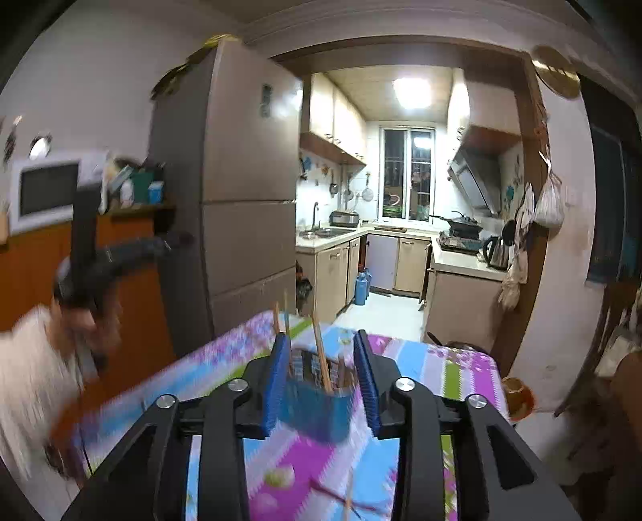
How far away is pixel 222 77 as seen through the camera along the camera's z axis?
2.136ft

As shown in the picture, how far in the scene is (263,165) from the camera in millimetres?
968

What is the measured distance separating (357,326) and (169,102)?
7.339 feet

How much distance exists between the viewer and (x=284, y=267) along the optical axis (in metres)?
1.239

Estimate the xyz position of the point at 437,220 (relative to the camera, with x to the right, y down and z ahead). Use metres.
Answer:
(1.585, -0.716, 3.025)

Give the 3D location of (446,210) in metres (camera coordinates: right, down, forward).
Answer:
(1.679, -0.828, 2.892)

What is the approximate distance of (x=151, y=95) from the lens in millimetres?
854

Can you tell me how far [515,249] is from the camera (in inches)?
40.80

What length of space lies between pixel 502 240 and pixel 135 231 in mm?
1954

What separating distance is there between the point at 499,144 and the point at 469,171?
0.416 m

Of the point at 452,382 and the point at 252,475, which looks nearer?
the point at 252,475

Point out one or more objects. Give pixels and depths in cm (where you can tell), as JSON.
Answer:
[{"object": "metal utensil holder", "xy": [317, 401], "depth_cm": 33.0}, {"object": "microwave", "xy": [44, 192]}, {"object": "loose chopstick", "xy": [349, 497]}, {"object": "floral tablecloth", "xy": [458, 369], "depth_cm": 53.8}, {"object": "pot", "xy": [518, 397]}]

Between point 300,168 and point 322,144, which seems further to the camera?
point 300,168

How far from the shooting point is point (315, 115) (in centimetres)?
169.7

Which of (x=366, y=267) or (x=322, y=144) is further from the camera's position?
(x=366, y=267)

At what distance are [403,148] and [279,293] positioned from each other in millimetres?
2914

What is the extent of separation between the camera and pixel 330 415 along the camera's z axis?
0.328 m

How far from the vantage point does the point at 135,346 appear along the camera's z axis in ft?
2.555
